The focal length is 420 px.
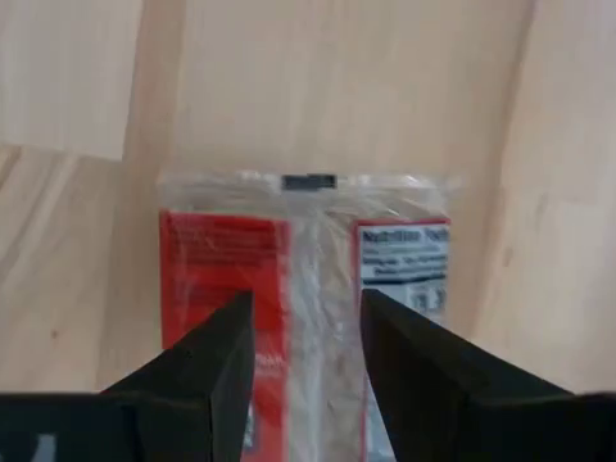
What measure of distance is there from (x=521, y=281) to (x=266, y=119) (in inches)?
4.77

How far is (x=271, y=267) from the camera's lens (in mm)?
121

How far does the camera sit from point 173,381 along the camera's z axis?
2.32 inches

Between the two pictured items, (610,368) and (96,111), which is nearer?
(96,111)

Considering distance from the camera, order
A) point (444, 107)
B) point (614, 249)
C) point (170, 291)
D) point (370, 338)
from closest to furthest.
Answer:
point (370, 338)
point (170, 291)
point (444, 107)
point (614, 249)

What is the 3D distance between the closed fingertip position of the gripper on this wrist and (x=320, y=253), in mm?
21

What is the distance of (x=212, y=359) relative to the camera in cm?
6.7

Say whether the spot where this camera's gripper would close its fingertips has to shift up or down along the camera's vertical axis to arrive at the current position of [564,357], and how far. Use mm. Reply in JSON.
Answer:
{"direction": "down", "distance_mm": 35}

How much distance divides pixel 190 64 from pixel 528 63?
127 millimetres

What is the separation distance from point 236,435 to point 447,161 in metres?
0.124

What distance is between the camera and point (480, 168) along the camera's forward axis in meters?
0.165

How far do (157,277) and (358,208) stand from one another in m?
0.071

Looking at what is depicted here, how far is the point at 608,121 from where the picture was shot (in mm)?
178

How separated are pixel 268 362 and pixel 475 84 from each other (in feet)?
0.412

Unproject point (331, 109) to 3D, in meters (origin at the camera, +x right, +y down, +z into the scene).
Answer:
(0.008, -0.042, 0.147)

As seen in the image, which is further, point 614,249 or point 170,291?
point 614,249

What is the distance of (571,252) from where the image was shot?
0.592ft

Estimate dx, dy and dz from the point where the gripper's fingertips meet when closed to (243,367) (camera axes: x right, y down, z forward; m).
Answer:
(-0.014, 0.008, -0.027)

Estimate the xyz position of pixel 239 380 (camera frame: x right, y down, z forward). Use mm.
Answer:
(-13, 29, 78)

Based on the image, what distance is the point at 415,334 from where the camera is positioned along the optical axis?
0.080 m

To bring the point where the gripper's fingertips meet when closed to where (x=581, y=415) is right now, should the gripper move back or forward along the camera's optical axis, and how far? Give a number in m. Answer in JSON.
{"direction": "back", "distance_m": 0.067}

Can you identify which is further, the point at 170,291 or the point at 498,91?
the point at 498,91

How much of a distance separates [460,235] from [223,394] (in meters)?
0.125

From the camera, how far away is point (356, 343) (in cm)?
13.0

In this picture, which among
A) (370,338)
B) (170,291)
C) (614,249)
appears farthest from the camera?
(614,249)

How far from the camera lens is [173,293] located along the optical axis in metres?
0.121

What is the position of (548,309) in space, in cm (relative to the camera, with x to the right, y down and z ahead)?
(9.9, 3.3, 18.0)
